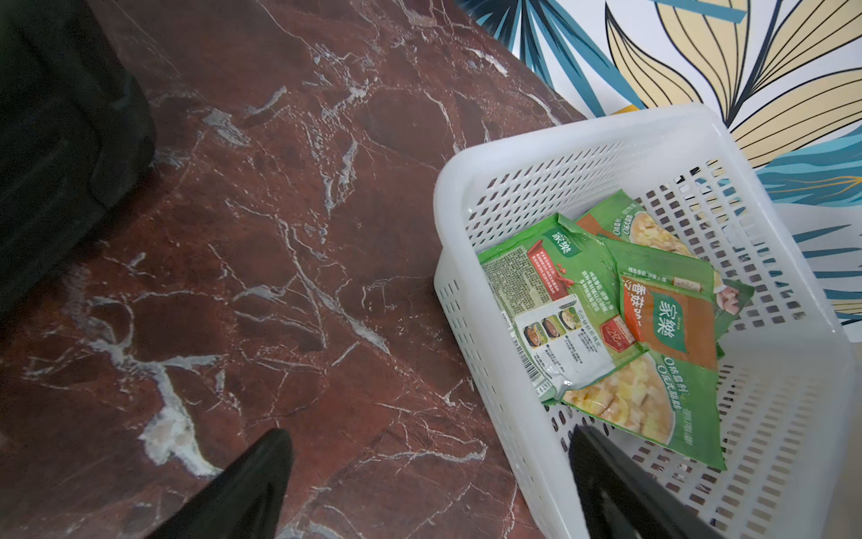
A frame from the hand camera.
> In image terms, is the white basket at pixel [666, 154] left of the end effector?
no
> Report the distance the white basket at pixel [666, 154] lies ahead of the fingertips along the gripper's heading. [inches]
10.2 in more.
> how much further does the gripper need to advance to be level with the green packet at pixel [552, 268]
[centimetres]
About 16.5 cm, forward only.
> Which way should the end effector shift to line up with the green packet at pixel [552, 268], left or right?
Going by the photo, right.
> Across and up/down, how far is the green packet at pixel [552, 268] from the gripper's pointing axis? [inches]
The gripper should go 4.1 in right and 1.1 in down.
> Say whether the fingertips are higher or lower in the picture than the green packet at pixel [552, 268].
In the picture, the fingertips appear lower than the green packet at pixel [552, 268].
